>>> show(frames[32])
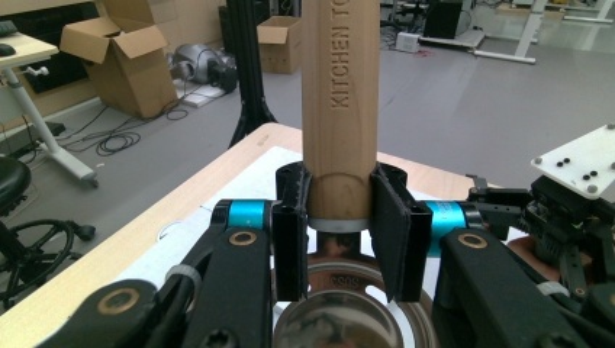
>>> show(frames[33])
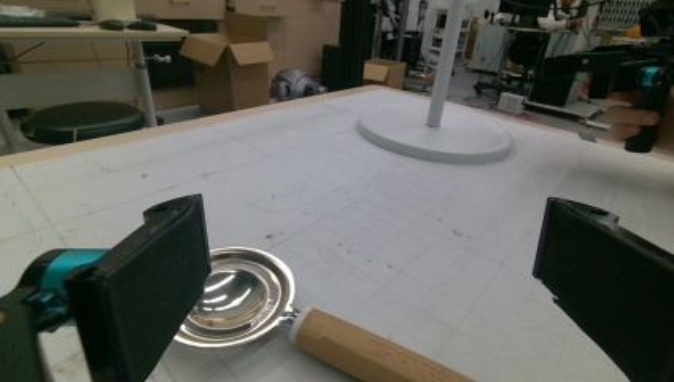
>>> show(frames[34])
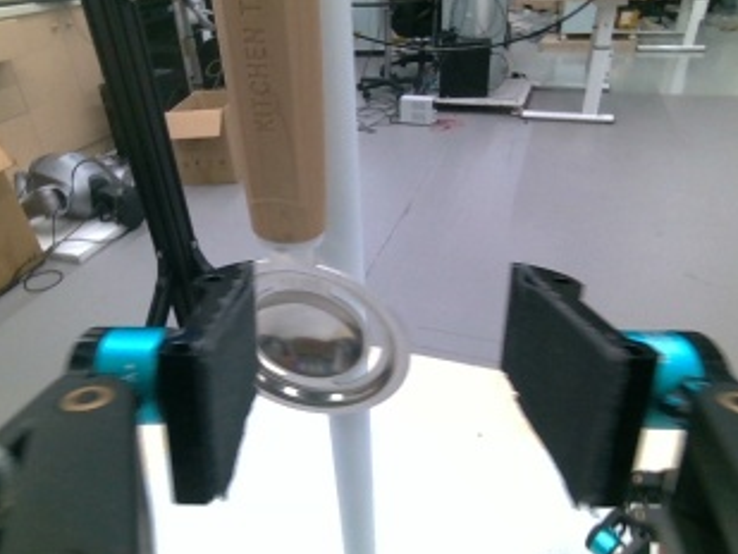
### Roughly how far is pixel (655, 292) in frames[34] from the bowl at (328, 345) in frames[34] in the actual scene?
Approximately 1.74 meters

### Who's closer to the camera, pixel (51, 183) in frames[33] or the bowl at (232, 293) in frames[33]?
The bowl at (232, 293) in frames[33]

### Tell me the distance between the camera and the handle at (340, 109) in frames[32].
Approximately 0.09 meters

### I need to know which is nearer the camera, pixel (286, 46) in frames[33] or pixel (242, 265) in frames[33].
Pixel (242, 265) in frames[33]

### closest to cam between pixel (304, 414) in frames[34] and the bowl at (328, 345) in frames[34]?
The bowl at (328, 345) in frames[34]

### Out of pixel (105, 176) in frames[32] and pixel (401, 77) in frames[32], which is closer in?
Pixel (105, 176) in frames[32]

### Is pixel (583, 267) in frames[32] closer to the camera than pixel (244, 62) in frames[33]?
Yes

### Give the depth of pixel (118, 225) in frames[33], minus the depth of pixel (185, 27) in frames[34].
-3.27 meters

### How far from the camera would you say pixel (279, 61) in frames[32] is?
Approximately 2.52 meters

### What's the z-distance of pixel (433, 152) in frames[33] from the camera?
Approximately 0.40 meters

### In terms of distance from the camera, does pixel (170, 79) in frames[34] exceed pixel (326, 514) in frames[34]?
Yes

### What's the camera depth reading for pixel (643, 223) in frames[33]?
Approximately 0.31 meters

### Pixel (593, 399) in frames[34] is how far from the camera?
Approximately 0.08 meters

